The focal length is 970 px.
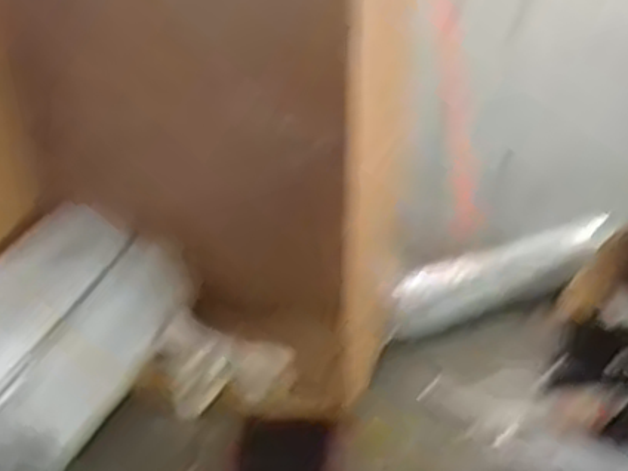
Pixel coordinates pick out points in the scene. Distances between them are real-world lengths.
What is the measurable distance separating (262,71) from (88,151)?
20.2cm

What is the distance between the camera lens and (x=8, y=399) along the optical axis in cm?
70.6

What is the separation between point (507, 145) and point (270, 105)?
2.300 ft

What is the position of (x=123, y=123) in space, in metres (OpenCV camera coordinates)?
(-0.198, -0.113, 1.016)

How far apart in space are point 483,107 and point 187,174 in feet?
2.375

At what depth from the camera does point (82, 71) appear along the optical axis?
3.154ft

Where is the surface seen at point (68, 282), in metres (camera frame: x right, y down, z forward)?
(-0.214, 0.041, 0.831)

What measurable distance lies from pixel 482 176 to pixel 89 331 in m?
0.999

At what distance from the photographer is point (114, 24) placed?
956 mm

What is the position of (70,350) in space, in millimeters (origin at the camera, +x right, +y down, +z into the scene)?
(-201, 95, 781)

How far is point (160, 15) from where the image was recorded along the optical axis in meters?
0.978

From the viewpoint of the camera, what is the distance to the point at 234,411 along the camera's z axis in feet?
2.547

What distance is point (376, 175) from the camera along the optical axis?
74.2cm

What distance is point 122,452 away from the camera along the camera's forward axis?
2.327 ft

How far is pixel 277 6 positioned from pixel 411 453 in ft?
1.622

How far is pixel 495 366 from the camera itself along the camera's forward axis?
2.873ft

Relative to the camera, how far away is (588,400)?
0.775m
